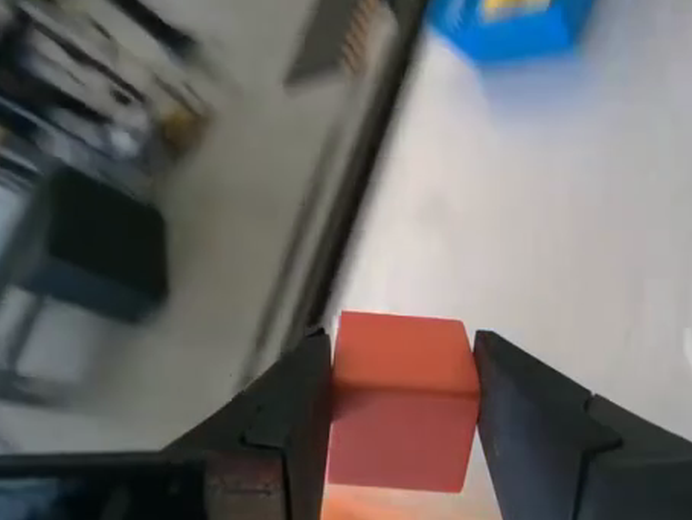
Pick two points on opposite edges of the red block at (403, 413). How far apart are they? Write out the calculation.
True span ≈ 3.7 cm
Edges: (398, 486), (411, 318)
Span in pixels = √((411 − 398)² + (486 − 318)²) = 169 px
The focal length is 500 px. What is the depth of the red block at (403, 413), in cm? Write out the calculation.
Depth = focal length × true span / span in pixels = 500 × 3.7 / 169 = 10.9 cm
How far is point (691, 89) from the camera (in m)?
0.297
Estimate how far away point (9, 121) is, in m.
2.504
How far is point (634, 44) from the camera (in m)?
0.333
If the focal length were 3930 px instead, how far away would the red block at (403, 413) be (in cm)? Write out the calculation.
Depth = focal length × true span / span in pixels = 3930 × 3.7 / 169 = 86.0 cm
